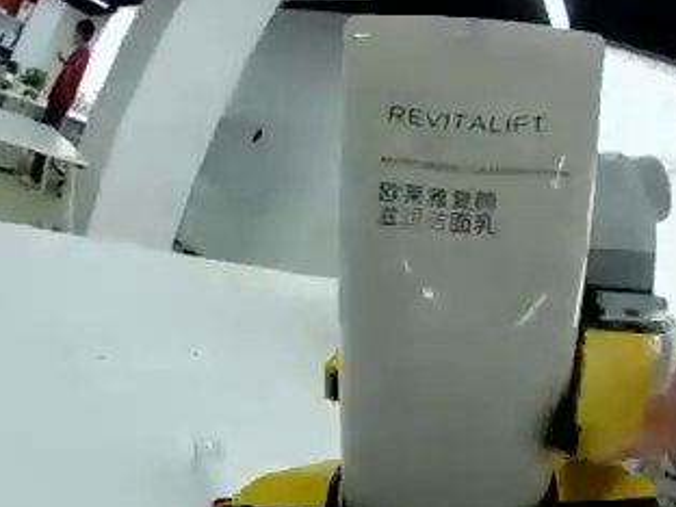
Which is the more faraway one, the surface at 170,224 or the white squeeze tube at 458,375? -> The surface at 170,224.
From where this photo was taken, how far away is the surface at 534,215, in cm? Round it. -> Approximately 7 centimetres.
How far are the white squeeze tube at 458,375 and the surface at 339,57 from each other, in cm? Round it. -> Approximately 357 centimetres.
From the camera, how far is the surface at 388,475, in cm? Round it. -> Approximately 8 centimetres.
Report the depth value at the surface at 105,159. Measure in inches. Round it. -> Approximately 100 inches.
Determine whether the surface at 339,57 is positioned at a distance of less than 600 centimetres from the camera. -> Yes.
